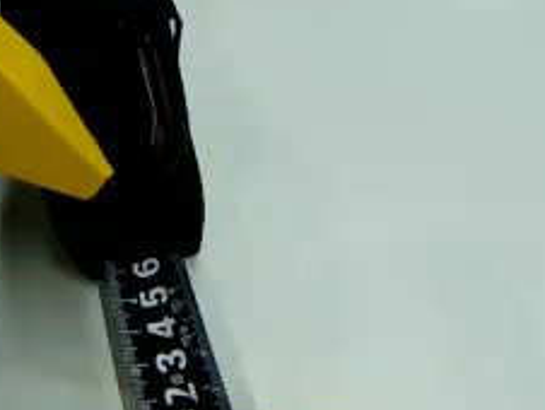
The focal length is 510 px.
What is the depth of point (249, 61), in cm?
22.0
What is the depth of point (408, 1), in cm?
24.8
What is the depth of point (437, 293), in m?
0.14
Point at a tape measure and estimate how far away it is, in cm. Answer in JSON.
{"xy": [165, 362], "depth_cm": 12.6}
